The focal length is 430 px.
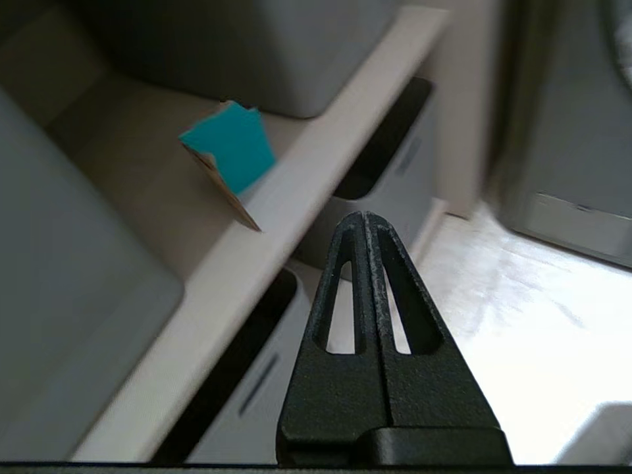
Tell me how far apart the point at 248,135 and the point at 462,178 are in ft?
1.550

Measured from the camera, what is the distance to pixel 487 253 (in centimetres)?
84.4

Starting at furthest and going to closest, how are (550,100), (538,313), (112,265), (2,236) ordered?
(538,313) → (550,100) → (112,265) → (2,236)

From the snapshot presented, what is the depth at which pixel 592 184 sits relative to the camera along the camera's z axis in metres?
0.616

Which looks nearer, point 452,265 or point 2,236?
point 2,236

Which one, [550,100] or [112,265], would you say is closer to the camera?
[112,265]

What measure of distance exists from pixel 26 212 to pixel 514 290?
0.770 m

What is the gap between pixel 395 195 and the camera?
65.0 cm

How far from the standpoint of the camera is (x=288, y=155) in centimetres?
50.0

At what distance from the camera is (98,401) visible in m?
0.348

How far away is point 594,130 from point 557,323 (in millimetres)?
355

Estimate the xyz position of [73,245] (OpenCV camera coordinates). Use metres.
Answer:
(-0.165, 0.006, 0.292)

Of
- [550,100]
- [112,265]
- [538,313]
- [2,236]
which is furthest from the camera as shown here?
[538,313]

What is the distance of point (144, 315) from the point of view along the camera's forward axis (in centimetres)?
37.2

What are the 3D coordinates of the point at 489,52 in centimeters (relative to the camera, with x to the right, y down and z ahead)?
(23.0, -24.4, 56.1)

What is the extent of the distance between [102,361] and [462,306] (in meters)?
0.638

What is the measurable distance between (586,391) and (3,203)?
794 mm

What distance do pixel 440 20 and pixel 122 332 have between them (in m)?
0.521

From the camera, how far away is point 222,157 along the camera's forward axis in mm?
427

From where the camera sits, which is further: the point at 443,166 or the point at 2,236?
the point at 443,166

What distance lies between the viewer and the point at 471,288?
0.813 metres

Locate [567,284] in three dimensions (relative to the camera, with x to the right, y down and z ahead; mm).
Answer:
(463, 88, 773)
